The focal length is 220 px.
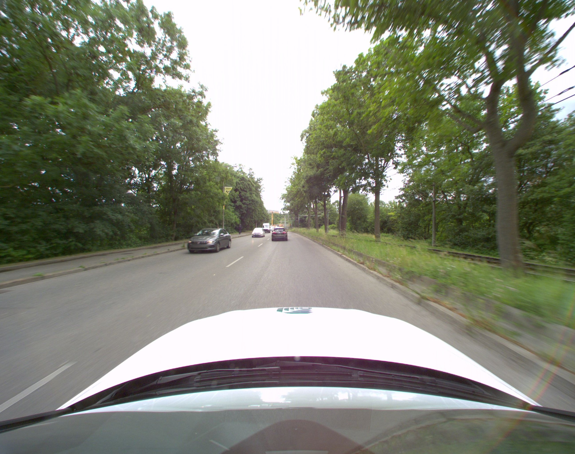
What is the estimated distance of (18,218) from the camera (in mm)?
8485

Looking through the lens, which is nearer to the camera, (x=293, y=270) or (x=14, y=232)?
(x=293, y=270)

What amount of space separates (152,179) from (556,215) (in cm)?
3794

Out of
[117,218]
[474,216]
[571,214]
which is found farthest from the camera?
[474,216]

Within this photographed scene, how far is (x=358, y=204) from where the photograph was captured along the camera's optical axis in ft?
162

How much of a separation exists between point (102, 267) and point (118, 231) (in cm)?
626

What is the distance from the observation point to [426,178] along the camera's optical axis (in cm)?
2571

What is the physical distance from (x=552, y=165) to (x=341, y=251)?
65.9 ft

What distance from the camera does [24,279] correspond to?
19.8 ft

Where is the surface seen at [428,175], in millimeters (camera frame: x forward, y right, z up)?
(26213, 16645, 6080)

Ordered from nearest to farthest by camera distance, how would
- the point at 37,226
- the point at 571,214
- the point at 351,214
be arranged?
the point at 37,226 < the point at 571,214 < the point at 351,214

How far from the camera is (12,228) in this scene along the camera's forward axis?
8.15 metres

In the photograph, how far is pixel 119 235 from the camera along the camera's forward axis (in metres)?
15.6

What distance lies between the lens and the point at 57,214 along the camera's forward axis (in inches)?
406

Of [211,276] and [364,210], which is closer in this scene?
[211,276]

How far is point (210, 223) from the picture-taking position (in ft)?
98.0

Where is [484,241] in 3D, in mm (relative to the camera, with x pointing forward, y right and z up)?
(19266, 17255, -1435)

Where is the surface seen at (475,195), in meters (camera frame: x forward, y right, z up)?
(19.59, 16.78, 2.71)

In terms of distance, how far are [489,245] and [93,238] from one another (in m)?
28.7

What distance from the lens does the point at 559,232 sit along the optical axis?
46.3 ft

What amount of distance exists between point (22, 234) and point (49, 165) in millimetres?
3036

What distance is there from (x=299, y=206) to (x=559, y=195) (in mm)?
35611
